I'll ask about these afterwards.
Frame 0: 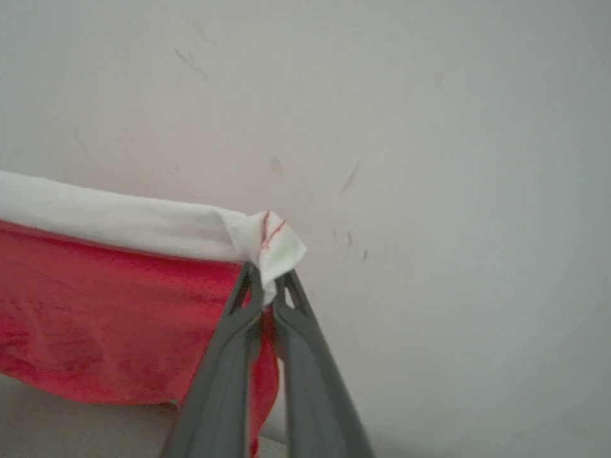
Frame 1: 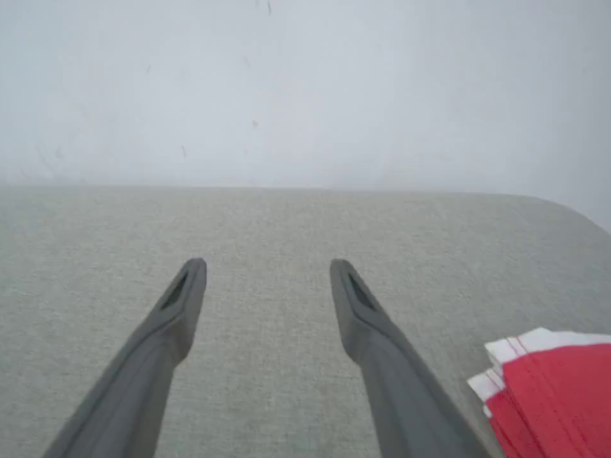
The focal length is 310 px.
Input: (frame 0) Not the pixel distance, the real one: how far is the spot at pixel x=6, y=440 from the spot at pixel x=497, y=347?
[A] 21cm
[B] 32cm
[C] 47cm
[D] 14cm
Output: C
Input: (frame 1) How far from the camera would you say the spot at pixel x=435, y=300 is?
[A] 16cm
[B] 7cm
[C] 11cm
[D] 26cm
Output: D
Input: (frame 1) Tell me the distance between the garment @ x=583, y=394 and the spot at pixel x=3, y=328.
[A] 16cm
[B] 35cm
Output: B
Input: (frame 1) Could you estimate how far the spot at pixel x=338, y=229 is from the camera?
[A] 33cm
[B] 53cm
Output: A
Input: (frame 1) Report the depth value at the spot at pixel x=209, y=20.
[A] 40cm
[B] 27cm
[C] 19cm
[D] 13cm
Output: A
